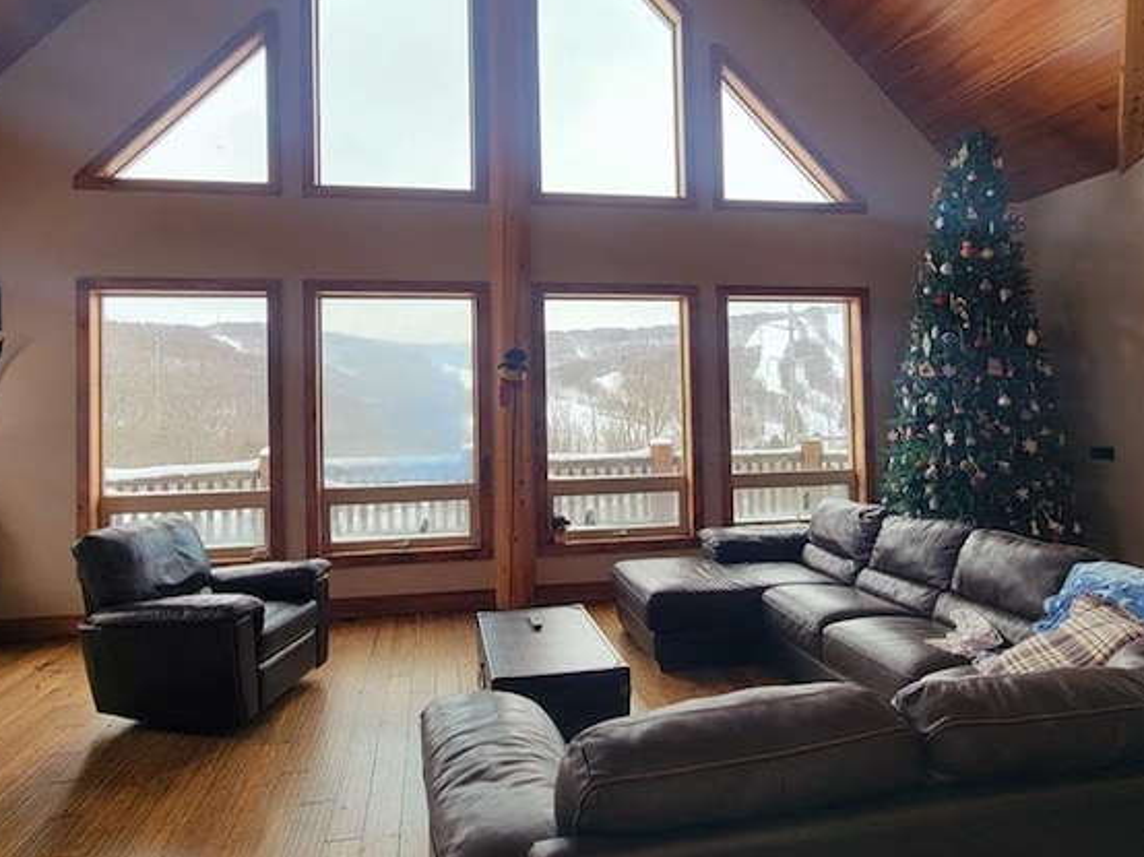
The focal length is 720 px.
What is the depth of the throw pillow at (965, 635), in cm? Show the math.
Opposite edges: (984, 614), (946, 653)
True size ≈ 22.5 cm
Apparent size = √((984 - 946)² + (653 - 614)²) = 54 px
Distance = focal length · true size / apparent size = 720 · 22.5 / 54 = 300.0 cm
